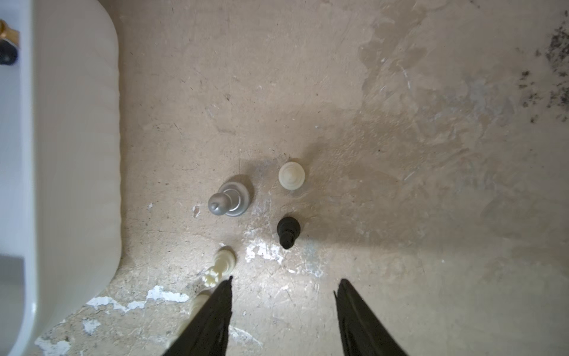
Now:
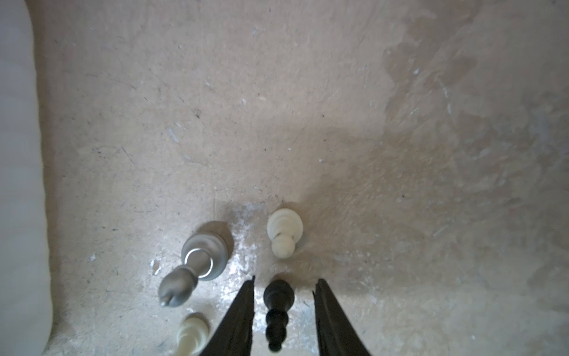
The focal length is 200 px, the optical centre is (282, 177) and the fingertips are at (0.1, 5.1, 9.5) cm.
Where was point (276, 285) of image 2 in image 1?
[287, 218]
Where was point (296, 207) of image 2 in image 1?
[300, 161]
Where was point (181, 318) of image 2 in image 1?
[215, 251]
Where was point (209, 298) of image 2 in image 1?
[236, 234]
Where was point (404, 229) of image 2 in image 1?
[382, 175]
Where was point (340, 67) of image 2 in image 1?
[328, 60]
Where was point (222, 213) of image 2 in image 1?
[245, 168]
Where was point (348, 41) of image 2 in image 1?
[333, 42]
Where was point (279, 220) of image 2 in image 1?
[287, 169]
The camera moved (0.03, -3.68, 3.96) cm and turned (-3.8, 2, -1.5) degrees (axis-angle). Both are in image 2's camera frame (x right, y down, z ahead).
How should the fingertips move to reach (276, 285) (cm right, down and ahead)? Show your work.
In image 1: (287, 218)
Lens distortion: small
Corrected for the turn = (287, 218) rotated by (3.8, -2, 1.5) degrees = (279, 204)
Disparity in y = 204 - 285 = -81 px
Pixels from centre = 204 - 177 = 27 px
Depth = (focal length * move down - pixels from centre * move ahead) / disparity = (200 * (-3.68) - 27 * 3.96) / (-81) = (-736 - 106.92) / (-81) = -842.92 / (-81) = 10.4 cm
Right of the camera: about -0.3 cm
Down from the camera: about 5.2 cm
Offset = (right, down, depth) - fingertips = (-0.3, 5.2, 10.4) - (0.1, 5.1, 9.5) = (-0.4, 0.1, 0.9) cm
Would closing now pinch that exact spot? maybe
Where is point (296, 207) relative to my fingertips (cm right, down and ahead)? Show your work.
In image 1: (300, 161)
Lens distortion: small
Corrected for the turn = (300, 161) rotated by (3.8, -2, 1.5) degrees = (294, 148)
Disparity in y = 148 - 207 = -59 px
Pixels from centre = 148 - 177 = -29 px
Depth = (focal length * move down - pixels from centre * move ahead) / disparity = (200 * (-3.68) - (-29) * 3.96) / (-59) = (-736 - (-114.84)) / (-59) = -621.16 / (-59) = 10.5 cm
Right of the camera = (x - centre x) * depth / focal length = (296 - 282) * 10.5 / 200 = 0.7 cm
Down from the camera = (y - centre y) * depth / focal length = (207 - 177) * 10.5 / 200 = 1.6 cm
Offset = (right, down, depth) - fingertips = (0.7, 1.6, 10.5) - (0.1, 5.1, 9.5) = (0.6, -3.5, 1.0) cm
Would closing now pinch that exact spot? no
